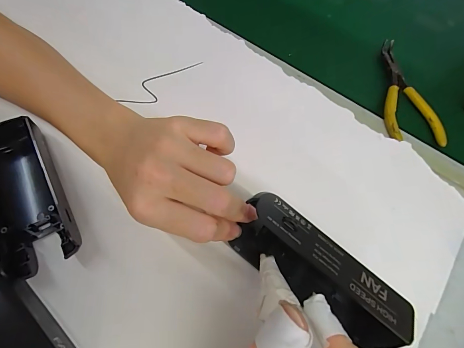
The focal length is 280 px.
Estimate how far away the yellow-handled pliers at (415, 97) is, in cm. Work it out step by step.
Opposite edges: (383, 43), (445, 147)
True size across the line of sight ≈ 11.8 cm
Size in pixels = √((445 - 383)² + (147 - 43)²) = 121 px
Distance from the camera = focal length × true size / size in pixels = 280 × 11.8 / 121 = 27.3 cm
